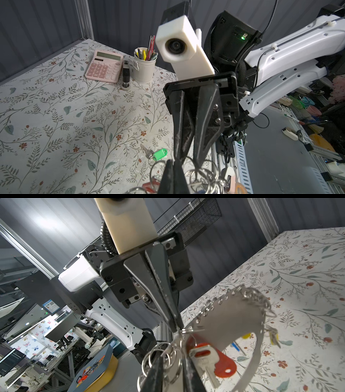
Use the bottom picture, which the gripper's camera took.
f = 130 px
In image terms, is the red tag at [223, 366] left of the end effector?
A) Yes
B) No
-> B) No
how far do the fingers have to go forward to get to the red tag at [223, 366]
-> 1.2 centimeters
